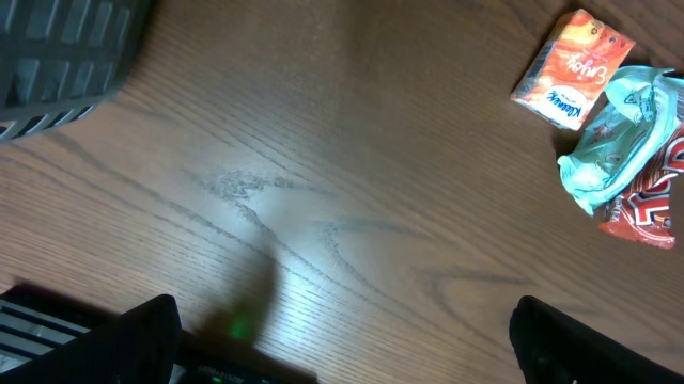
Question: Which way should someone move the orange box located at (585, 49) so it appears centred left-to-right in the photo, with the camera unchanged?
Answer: Left

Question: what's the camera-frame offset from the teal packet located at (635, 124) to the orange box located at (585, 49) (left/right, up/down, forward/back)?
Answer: Left: 50 millimetres, up: 52 millimetres, back: 15 millimetres

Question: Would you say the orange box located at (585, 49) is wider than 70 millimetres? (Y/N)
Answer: N

